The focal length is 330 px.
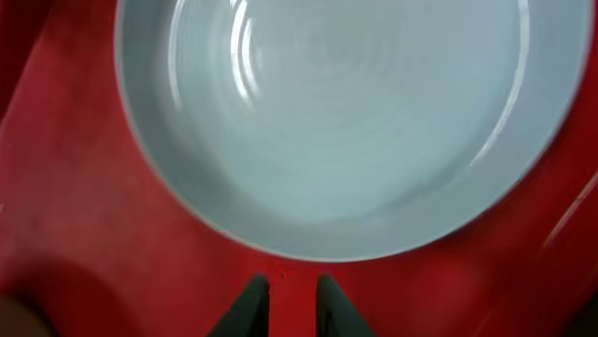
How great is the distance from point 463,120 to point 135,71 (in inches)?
5.90

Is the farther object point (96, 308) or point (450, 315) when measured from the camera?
point (96, 308)

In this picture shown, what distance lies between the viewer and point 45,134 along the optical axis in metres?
0.179

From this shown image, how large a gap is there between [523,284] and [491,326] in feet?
0.075

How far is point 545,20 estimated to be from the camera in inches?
5.14

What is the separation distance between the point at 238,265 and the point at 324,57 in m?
0.109

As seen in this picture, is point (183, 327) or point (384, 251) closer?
point (384, 251)

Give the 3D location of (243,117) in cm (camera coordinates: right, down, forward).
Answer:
(-2.7, -2.5, 16.0)

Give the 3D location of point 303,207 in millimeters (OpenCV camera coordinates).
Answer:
(2, 18, 150)

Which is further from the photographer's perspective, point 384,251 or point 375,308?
point 375,308

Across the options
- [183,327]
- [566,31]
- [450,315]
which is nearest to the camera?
[566,31]

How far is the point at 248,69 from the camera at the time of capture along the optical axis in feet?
0.519

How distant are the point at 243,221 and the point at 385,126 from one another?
0.253ft

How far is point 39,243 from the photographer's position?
0.182 metres

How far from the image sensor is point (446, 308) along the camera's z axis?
0.481ft

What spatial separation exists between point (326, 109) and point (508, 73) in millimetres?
78

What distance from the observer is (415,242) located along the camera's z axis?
12.9cm

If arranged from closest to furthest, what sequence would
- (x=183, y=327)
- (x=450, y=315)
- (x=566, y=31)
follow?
1. (x=566, y=31)
2. (x=450, y=315)
3. (x=183, y=327)

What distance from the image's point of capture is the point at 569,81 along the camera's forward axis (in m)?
0.124

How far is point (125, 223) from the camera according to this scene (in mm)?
172

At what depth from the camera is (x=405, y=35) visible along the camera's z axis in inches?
5.75

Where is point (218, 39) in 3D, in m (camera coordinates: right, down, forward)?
(-0.040, -0.064, 0.160)

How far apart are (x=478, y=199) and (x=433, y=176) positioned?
0.024 m
